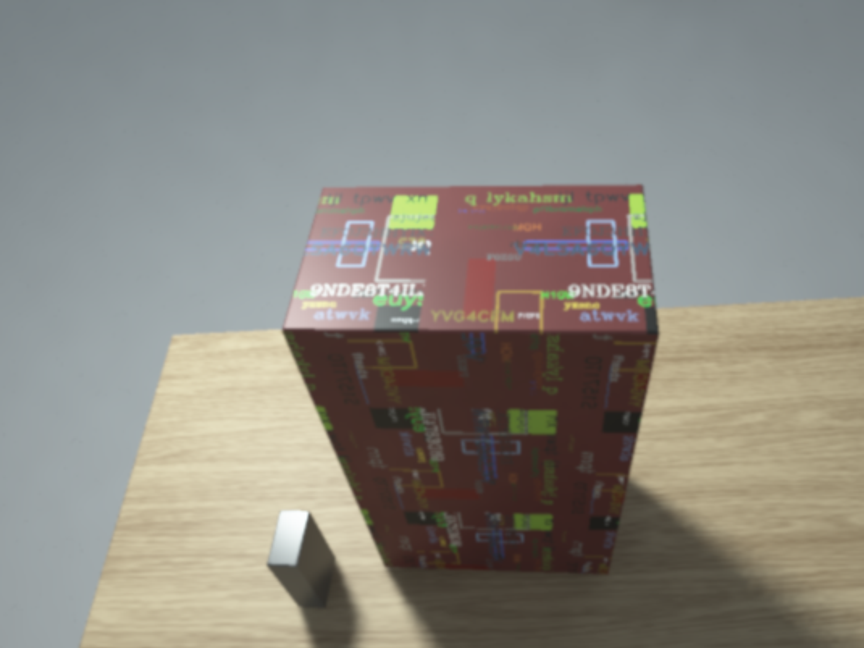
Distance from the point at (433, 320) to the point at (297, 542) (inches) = 7
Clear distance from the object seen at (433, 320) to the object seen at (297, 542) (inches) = 1
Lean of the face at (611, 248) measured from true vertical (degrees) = 90
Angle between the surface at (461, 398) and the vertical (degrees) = 0
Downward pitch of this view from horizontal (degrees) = 49
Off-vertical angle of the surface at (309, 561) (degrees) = 0
